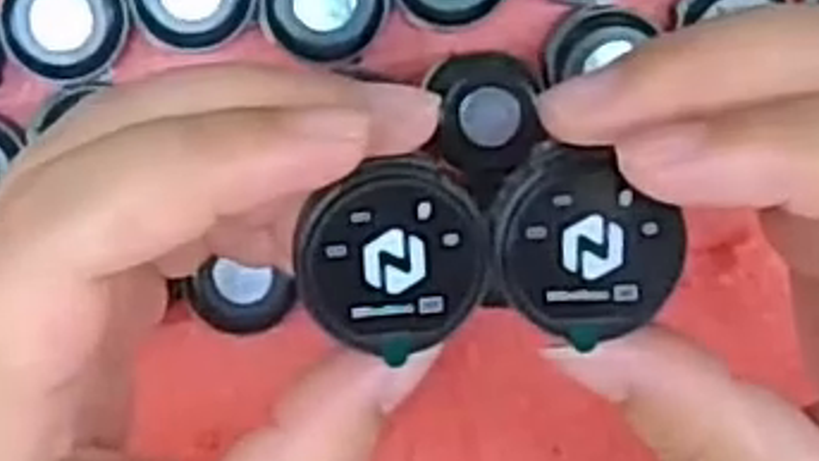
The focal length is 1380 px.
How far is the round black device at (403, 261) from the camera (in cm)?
20.8
